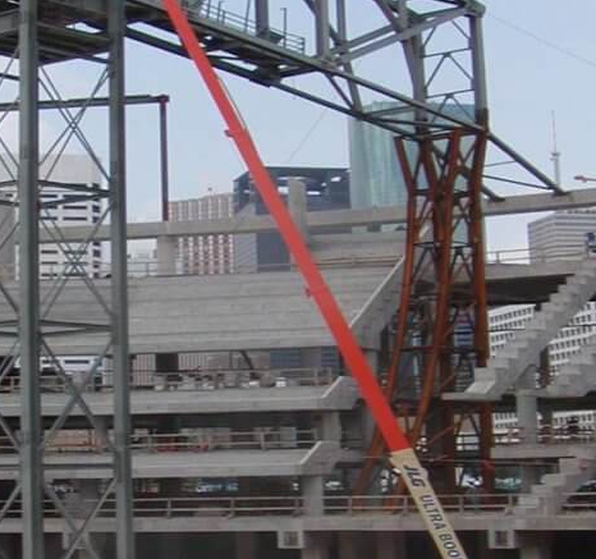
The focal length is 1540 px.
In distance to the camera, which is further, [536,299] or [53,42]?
[536,299]

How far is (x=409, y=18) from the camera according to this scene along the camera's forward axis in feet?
149

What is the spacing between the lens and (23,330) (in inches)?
1216

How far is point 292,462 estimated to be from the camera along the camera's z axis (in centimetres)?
4642

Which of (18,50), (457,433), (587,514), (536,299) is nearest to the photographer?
(18,50)

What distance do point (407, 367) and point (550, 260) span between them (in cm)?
623

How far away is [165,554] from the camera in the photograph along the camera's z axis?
2110 inches

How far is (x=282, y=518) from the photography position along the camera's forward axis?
4633 cm

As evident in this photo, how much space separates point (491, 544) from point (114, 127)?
15.7 metres

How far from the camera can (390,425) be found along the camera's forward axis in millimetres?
32027

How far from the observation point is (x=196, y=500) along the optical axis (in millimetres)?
49776

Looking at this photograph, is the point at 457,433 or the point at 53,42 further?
the point at 457,433

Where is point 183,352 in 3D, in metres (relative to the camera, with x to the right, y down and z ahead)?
(-3.80, 2.42, 51.06)

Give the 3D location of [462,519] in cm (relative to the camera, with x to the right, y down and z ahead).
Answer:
(446, 653, 4180)

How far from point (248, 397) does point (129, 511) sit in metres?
15.2

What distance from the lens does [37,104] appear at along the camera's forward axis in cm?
3180

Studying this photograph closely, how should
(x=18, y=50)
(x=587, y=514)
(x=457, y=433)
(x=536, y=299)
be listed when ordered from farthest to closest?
(x=536, y=299)
(x=457, y=433)
(x=587, y=514)
(x=18, y=50)

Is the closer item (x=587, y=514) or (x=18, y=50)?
(x=18, y=50)

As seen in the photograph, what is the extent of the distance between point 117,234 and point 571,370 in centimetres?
1786

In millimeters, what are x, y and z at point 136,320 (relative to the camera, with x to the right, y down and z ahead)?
(-5628, 1425, 53452)

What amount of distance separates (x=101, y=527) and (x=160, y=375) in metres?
12.3

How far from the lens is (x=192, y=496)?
51.1 metres

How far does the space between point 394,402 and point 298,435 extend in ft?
20.5
